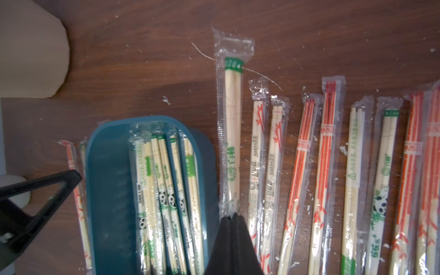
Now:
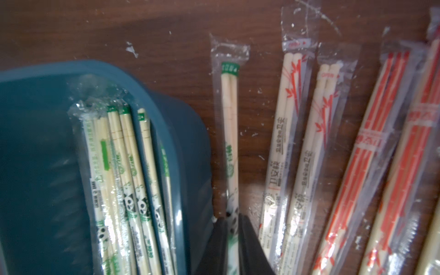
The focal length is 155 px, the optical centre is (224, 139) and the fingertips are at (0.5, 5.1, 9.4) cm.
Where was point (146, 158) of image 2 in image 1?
[175, 166]
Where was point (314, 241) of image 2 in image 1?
[283, 212]
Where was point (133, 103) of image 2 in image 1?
[169, 133]
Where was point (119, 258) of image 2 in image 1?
[154, 241]
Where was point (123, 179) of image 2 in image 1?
[159, 181]
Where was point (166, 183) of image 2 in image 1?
[188, 181]
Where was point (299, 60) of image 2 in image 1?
[261, 104]
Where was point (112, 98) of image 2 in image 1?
[155, 130]
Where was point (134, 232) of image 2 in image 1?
[165, 219]
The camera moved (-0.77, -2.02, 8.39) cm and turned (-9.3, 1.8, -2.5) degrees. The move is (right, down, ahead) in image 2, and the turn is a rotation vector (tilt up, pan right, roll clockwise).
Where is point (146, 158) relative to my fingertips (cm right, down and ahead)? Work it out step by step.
Same point in image 1: (175, 166)
Lens distortion: small
With the camera's turn undone = (175, 166) rotated by (9.3, -1.8, 2.5) degrees = (170, 138)
Shift in x = 170 - 146 = 24 px
Pixels from centre = 170 - 224 = -54 px
Depth = (focal length * move right - pixels from centre * move ahead) / shift = (155 * (-0.77) - (-54) * 8.39) / 24 = (-119.35 - (-453.06)) / 24 = 333.71 / 24 = 13.9 cm
Right of the camera = (x - centre x) * depth / focal length = (146 - 224) * 13.9 / 155 = -7.0 cm
Down from the camera = (y - centre y) * depth / focal length = (158 - 139) * 13.9 / 155 = 1.7 cm
From the fingertips = (right, down, depth) - fingertips = (-7.0, 1.7, 13.9) - (0.5, 5.1, 9.4) = (-7.5, -3.4, 4.5) cm
Would the fingertips close on that exact spot? no
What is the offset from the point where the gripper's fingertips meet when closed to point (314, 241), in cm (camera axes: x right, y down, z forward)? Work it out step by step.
Same point in image 1: (283, 212)
Lens distortion: small
With the camera's turn undone = (283, 212) rotated by (9.3, -1.8, 2.5) degrees = (272, 185)
Shift in y = 185 - 241 = -56 px
Pixels from centre = 185 - 139 = 46 px
Depth = (focal length * move down - pixels from centre * move ahead) / shift = (155 * (-2.02) - 46 * 8.39) / (-56) = (-313.1 - 385.94) / (-56) = -699.04 / (-56) = 12.5 cm
Right of the camera ~ 7.3 cm
Down from the camera ~ 7.7 cm
From the fingertips = (right, down, depth) - fingertips = (7.3, 7.7, 12.5) - (0.5, 5.1, 9.4) = (6.8, 2.6, 3.1) cm
Would the fingertips close on that exact spot? no
